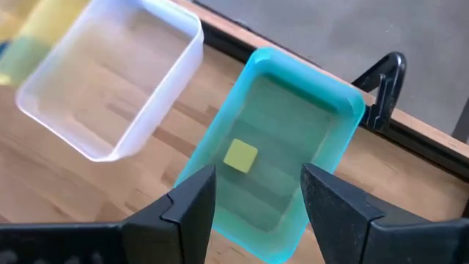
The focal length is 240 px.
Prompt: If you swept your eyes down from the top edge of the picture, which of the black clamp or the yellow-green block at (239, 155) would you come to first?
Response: the black clamp

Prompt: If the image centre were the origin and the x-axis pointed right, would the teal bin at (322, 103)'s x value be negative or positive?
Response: positive

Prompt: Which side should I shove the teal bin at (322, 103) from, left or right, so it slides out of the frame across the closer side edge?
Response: left

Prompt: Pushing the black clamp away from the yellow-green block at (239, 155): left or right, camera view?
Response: right

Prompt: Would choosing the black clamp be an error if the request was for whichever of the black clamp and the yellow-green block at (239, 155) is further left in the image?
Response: yes

